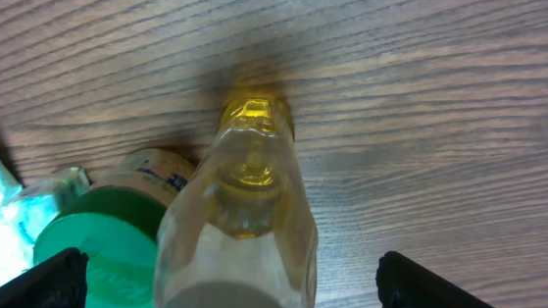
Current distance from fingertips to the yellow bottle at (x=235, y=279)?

3.2 centimeters

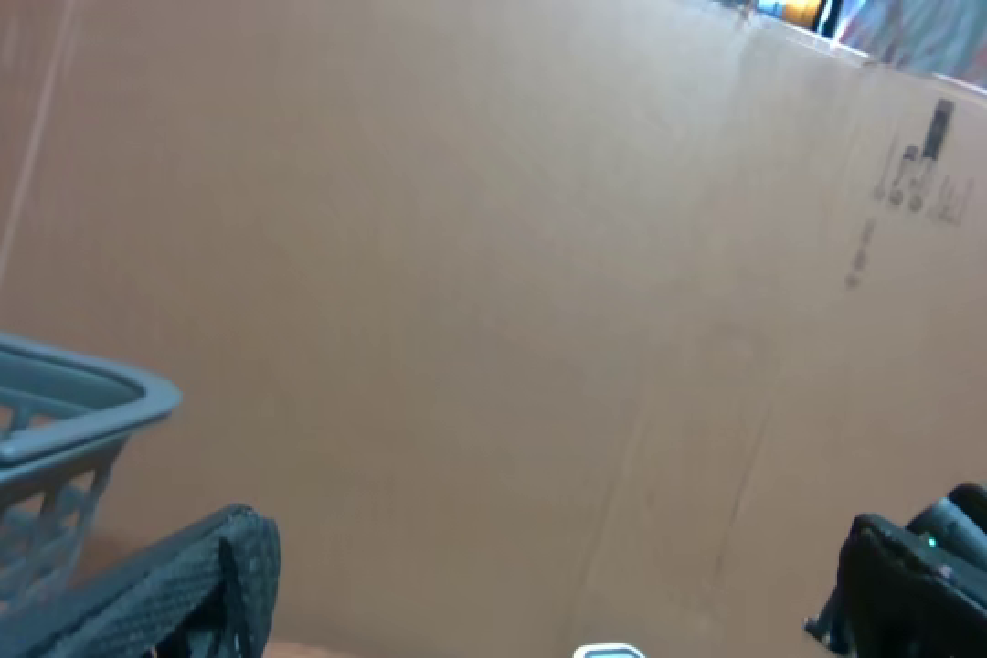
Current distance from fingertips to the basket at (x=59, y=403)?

40.8 centimeters

